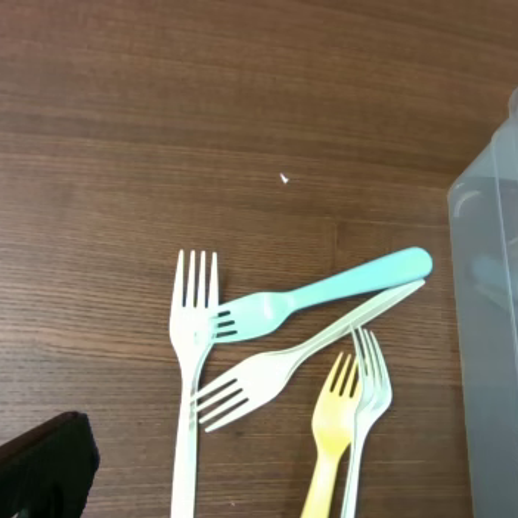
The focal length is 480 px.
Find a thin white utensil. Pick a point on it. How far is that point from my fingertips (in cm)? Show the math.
Where the fingertips would meet: pixel (316, 436), depth ~ 9.5 cm
Thin white utensil: pixel (250, 384), depth ~ 27.0 cm
Ahead = object depth - fingertip depth = 27.0 - 9.5 = 17.5 cm
Right of the fingertips ~ -3.9 cm
Down from the fingertips ~ 3.3 cm
Total distance = sqrt(ahead**2 + right**2 + down**2) = sqrt(17.5**2 + (-3.9)**2 + 3.3**2) = 18.2 cm
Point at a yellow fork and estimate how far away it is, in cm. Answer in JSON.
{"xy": [334, 412], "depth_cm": 27.4}
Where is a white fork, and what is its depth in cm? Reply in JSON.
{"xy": [191, 326], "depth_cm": 27.1}
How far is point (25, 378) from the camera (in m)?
0.248
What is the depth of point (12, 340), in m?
0.252
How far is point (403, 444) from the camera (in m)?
0.282
